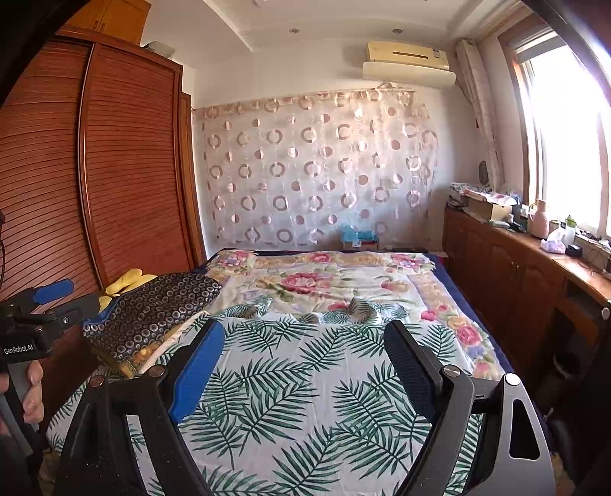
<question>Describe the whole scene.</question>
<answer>This is a bedroom with a large bed in the middle, covered in a leaf-patterned sheet and a floral one. A tall brown wardrobe with slatted doors stands on the left, and a long wooden cabinet with assorted items on top runs beneath a bright window on the right. Parts of black grippers with blue pads show in the foreground, and a patterned curtain hangs on the far wall below an air conditioner.</answer>
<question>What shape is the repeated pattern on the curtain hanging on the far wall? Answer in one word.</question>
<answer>Circles</answer>
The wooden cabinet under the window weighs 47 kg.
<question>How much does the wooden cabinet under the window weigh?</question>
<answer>47 kg</answer>
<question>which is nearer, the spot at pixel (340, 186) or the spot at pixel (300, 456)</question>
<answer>spot at pixel (300, 456)</answer>
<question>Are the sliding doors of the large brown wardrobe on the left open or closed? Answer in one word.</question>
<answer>Closed</answer>
